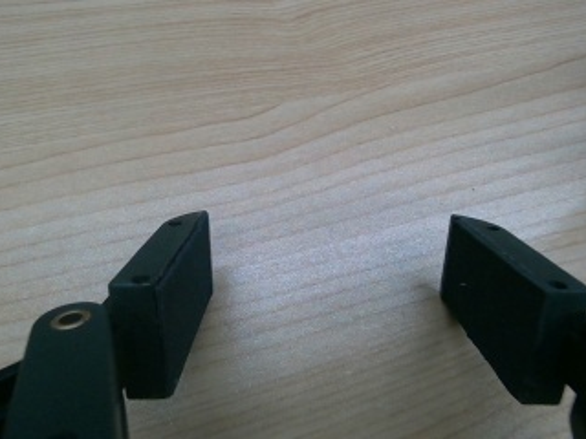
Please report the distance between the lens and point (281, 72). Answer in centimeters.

I'd estimate 15.2 cm.

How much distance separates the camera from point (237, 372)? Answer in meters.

0.100 m, roughly.

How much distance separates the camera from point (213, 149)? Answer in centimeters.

Roughly 13.3 cm.

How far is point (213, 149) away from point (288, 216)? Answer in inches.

Best guess: 1.4 in.

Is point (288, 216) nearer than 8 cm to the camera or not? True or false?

False

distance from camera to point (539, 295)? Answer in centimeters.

It's 6.5 cm away.

